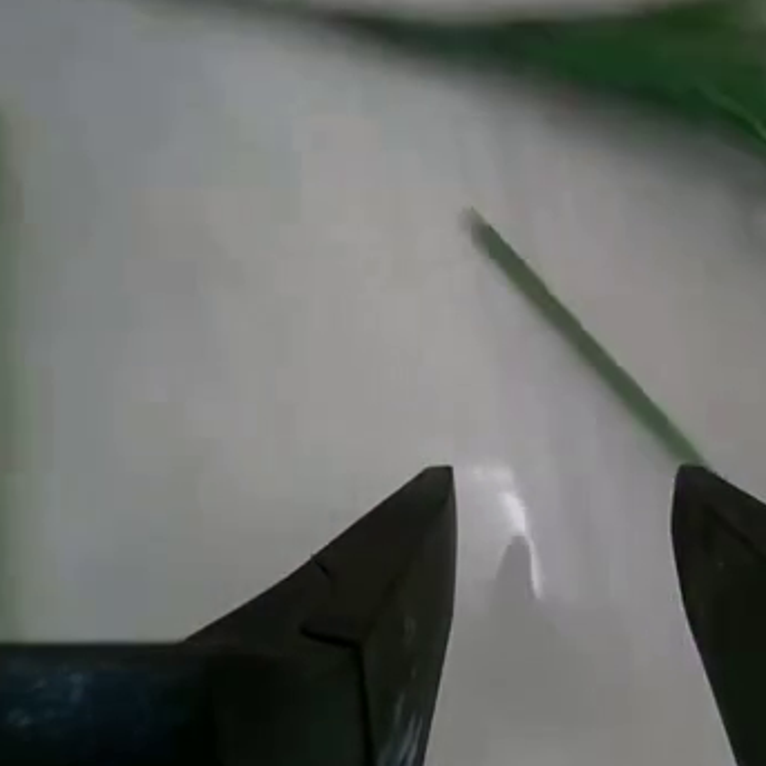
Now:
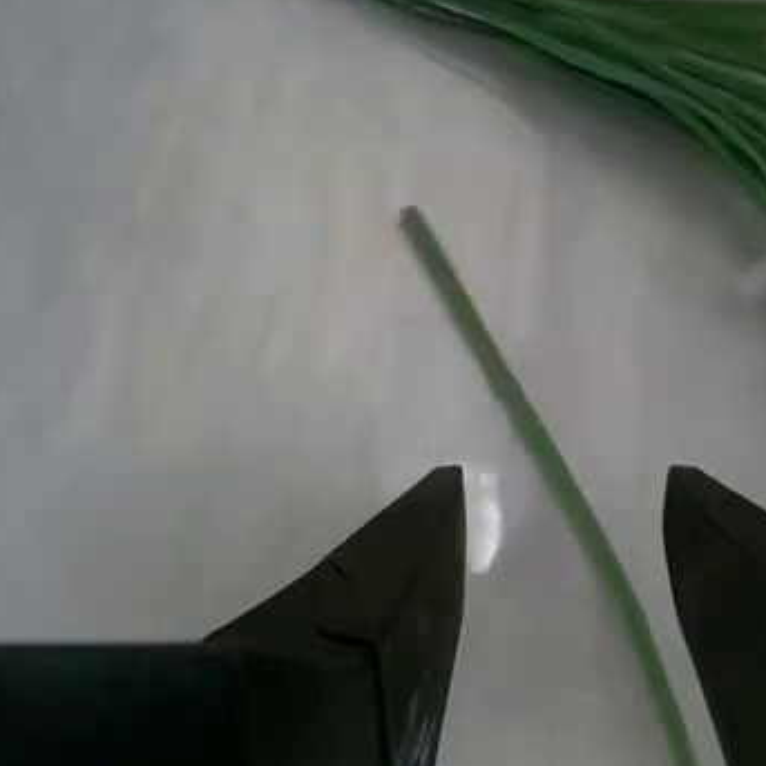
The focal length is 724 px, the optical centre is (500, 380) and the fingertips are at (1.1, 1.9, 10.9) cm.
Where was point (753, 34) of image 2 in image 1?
[720, 18]
